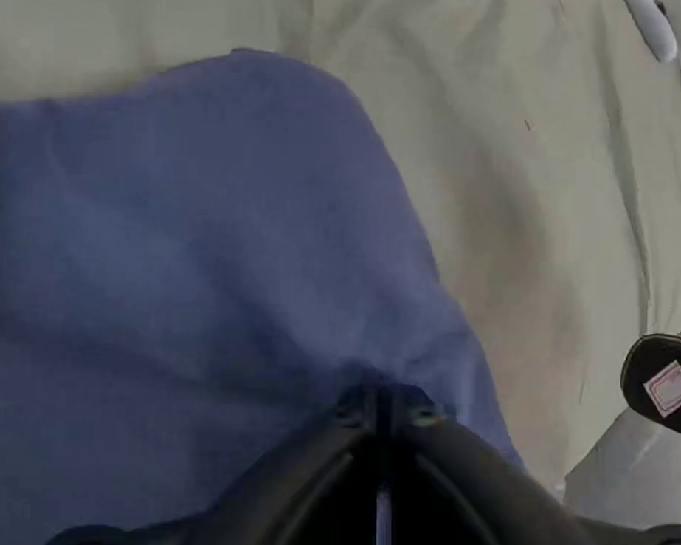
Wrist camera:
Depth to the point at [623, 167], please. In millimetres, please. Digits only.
238

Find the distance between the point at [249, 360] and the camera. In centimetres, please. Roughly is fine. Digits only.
12

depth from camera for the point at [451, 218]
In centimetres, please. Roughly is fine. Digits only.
17

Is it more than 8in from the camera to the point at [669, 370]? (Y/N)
N

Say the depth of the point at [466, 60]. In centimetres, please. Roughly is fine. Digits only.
19

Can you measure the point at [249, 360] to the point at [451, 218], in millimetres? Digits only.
98

